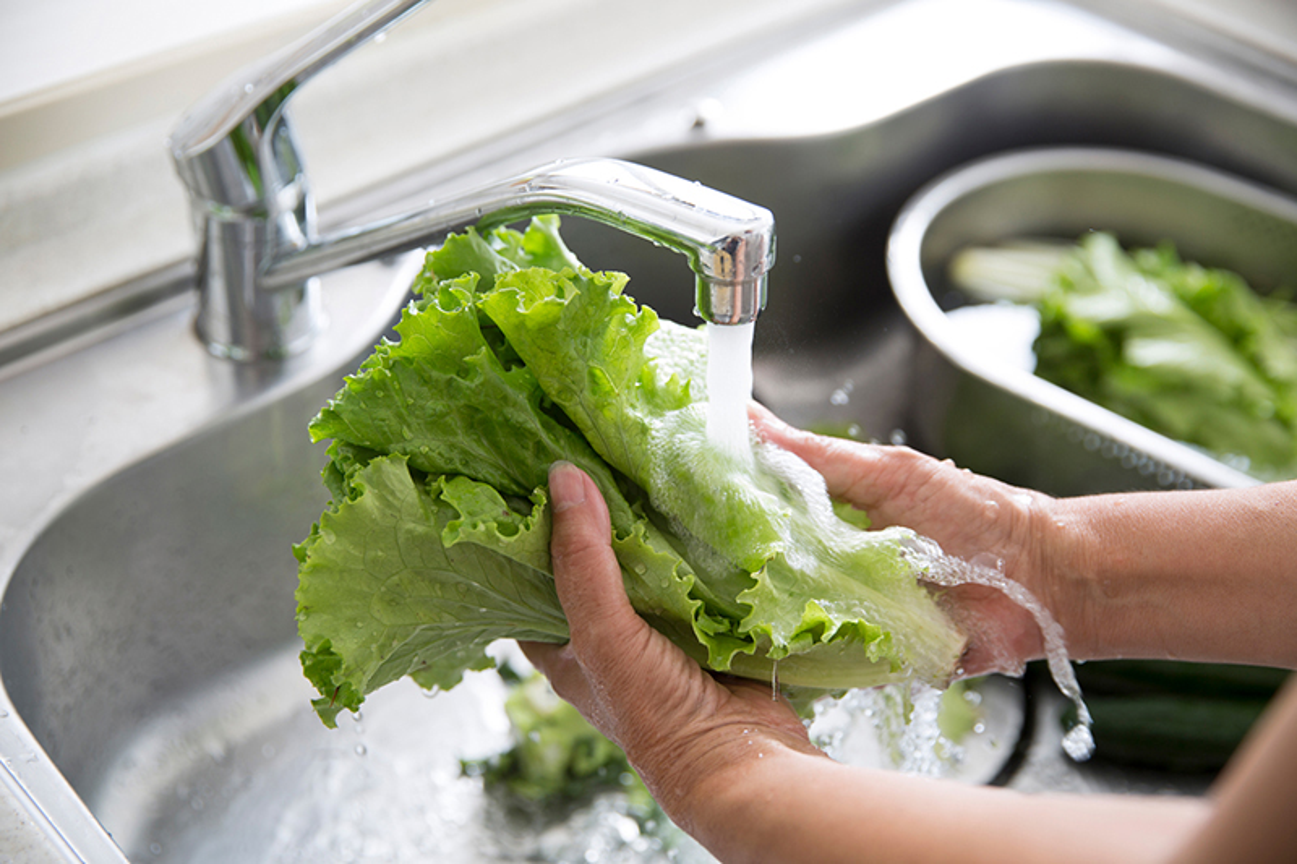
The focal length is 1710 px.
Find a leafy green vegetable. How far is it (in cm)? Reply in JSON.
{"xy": [641, 448], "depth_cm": 64.2}
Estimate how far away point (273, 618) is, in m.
0.850
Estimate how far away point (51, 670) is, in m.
0.752
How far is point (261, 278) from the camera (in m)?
0.789
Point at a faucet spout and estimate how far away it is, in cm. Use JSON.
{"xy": [599, 198], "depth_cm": 60.9}
